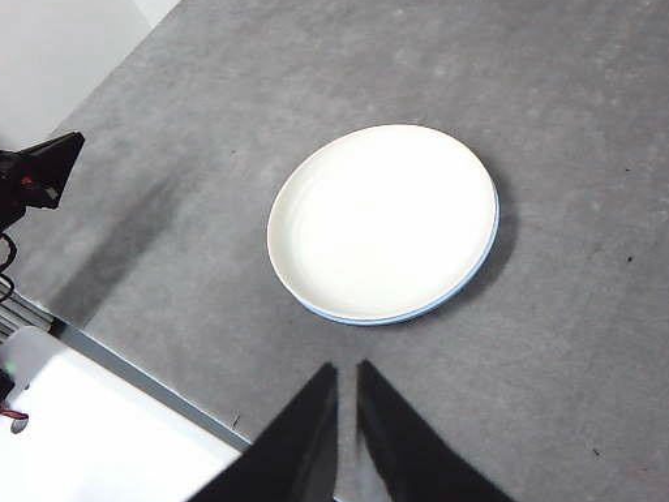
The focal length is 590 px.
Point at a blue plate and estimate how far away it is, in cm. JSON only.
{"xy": [462, 279], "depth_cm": 44.9}
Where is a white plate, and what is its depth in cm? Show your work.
Location: (382, 221)
Edge pixels: (303, 304), (463, 143)
Apparent size = sqrt((463 - 303)**2 + (304 - 143)**2) = 227 px
True size ~ 19.9 cm
Distance = focal length * true size / apparent size = 590 * 19.9 / 227 = 51.7 cm
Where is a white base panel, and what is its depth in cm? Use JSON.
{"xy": [61, 453], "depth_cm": 51.4}
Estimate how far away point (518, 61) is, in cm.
60.1
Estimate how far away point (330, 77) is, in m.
0.695
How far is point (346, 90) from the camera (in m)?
0.670
